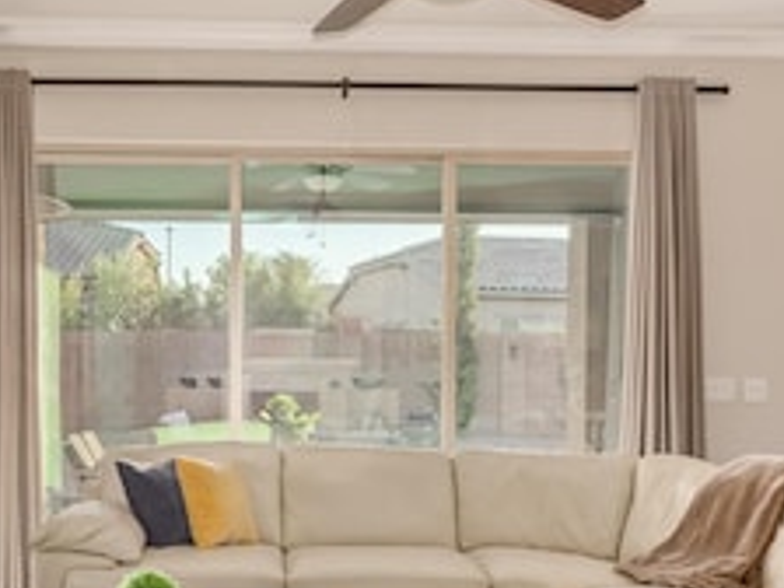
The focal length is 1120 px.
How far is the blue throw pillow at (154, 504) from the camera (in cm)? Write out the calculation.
Edge pixels: (146, 464), (168, 548)
Physical size ~ 33.5 cm
Size in the image = sqrt((168 - 146)**2 + (548 - 464)**2) = 87 px
Distance = focal length * physical size / size in the image = 1120 * 33.5 / 87 = 431.3 cm
